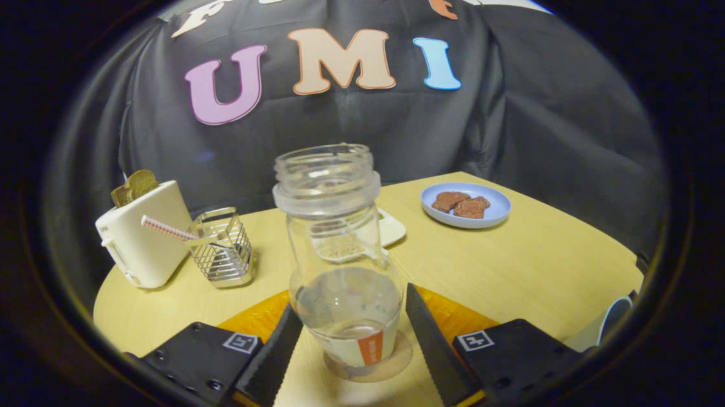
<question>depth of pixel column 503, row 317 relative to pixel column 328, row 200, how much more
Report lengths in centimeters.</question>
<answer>9.2 cm</answer>
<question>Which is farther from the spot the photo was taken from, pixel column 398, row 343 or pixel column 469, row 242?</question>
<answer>pixel column 469, row 242</answer>
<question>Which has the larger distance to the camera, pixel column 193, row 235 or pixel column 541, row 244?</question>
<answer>pixel column 541, row 244</answer>
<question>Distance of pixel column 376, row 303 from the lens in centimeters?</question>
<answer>9.4 cm</answer>
